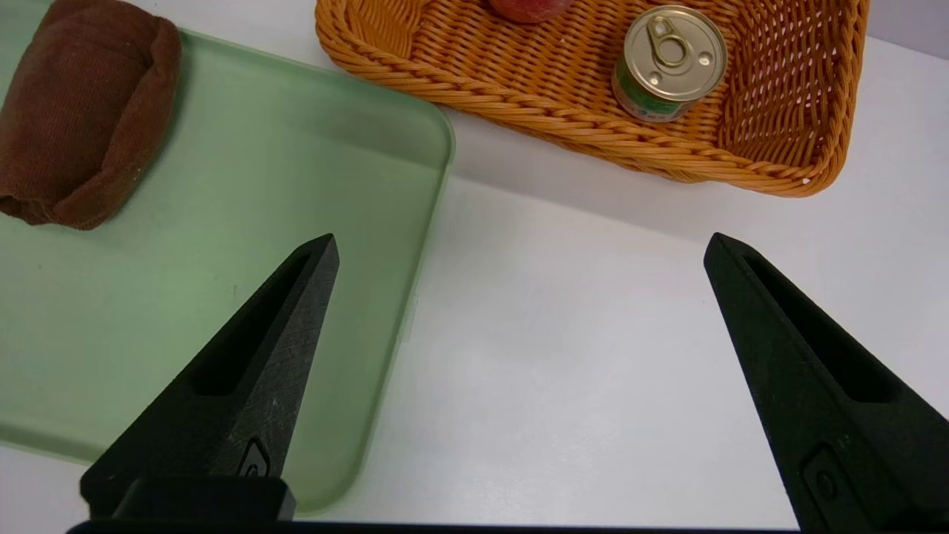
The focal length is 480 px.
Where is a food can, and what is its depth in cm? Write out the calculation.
Position in the image: (673, 58)
Endpoints: (623, 48), (719, 82)
Size in the image = √((719 - 623)² + (82 - 48)²) = 102 px
Actual size ≈ 6.4 cm
Distance = focal length × actual size / size in the image = 480 × 6.4 / 102 = 30.1 cm
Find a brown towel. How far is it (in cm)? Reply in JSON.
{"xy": [90, 97], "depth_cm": 25.3}
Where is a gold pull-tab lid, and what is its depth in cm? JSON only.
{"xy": [660, 27], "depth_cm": 30.4}
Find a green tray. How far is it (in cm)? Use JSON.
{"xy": [305, 156], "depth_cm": 31.8}
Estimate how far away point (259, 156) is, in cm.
31.5
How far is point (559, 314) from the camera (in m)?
0.319
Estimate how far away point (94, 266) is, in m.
0.293
